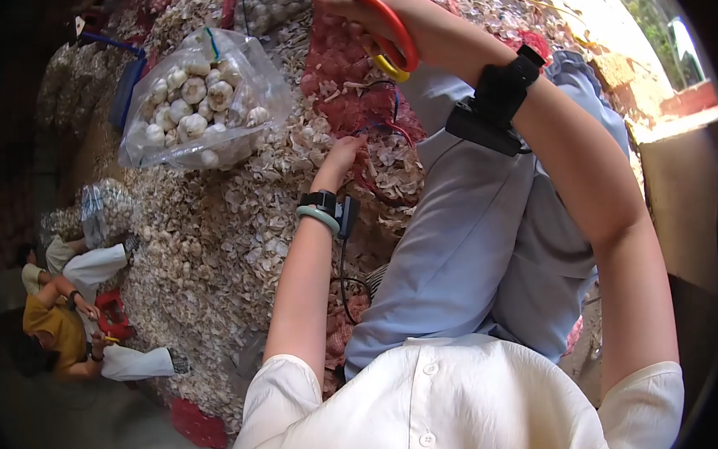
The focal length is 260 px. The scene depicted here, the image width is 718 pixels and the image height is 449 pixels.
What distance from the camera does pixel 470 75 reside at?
0.165 meters

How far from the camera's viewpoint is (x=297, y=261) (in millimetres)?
355

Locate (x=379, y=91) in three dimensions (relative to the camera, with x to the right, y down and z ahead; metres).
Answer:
(0.054, -0.318, 0.565)

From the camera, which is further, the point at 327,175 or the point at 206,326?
the point at 206,326

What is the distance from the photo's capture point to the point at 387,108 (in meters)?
0.578

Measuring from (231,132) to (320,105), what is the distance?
0.294 metres

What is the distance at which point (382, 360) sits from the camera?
0.708ft

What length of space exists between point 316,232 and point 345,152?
149mm

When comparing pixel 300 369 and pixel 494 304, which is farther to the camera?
pixel 494 304

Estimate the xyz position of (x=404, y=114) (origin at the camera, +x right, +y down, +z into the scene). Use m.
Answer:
(0.106, -0.249, 0.548)

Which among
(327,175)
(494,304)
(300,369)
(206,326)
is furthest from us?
(206,326)

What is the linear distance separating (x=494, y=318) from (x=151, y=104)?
763mm

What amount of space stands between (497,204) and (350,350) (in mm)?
282

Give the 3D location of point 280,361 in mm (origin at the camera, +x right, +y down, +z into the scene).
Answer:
(-85, 150, 248)

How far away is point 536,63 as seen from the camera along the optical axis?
5.36 inches

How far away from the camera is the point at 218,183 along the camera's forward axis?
2.476ft

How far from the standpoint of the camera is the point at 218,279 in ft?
2.823

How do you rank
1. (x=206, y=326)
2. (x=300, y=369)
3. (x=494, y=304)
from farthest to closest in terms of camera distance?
(x=206, y=326), (x=494, y=304), (x=300, y=369)

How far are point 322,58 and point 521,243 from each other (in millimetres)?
598

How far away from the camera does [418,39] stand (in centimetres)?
15.7

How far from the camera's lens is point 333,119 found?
618 millimetres

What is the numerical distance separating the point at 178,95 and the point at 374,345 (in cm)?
57.9
